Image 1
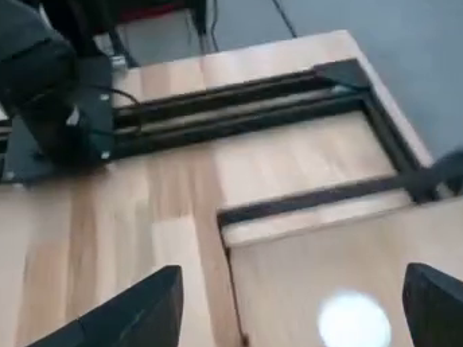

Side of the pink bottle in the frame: right.
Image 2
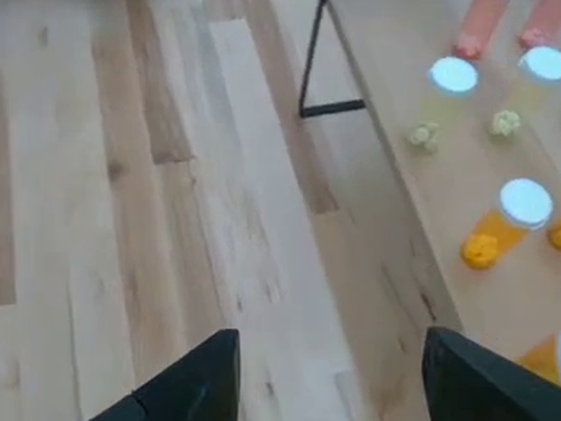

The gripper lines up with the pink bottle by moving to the right.
